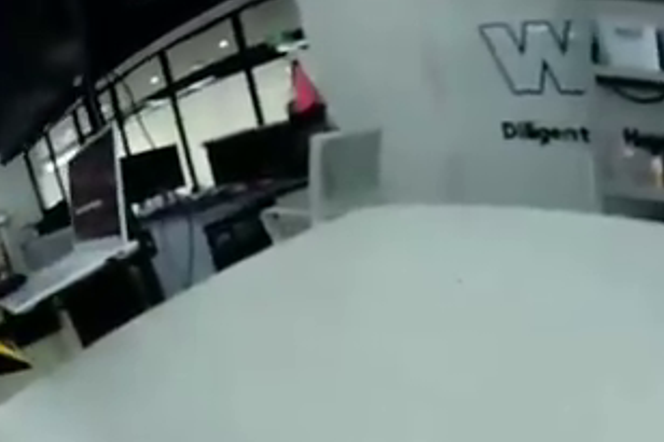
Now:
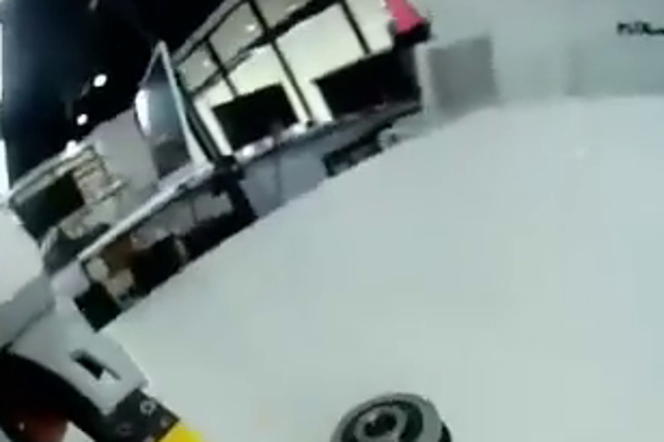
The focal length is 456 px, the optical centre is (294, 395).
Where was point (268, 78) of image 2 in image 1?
[165, 137]
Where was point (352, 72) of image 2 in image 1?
[242, 140]
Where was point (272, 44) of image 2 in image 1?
[171, 99]
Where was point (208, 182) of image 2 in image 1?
[131, 256]
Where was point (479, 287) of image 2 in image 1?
[367, 387]
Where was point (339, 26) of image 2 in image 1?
[239, 94]
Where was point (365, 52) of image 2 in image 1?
[258, 123]
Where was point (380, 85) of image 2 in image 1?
[267, 158]
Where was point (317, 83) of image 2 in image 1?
[206, 146]
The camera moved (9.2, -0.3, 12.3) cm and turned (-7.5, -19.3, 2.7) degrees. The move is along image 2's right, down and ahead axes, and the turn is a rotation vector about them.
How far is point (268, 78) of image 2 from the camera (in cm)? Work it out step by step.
Same point in image 1: (165, 137)
Lens distortion: too large to triangulate
Estimated depth ≈ 369.7 cm
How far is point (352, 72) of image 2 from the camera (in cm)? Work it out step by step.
Same point in image 1: (242, 140)
Lens distortion: too large to triangulate
Estimated depth ≈ 288.4 cm
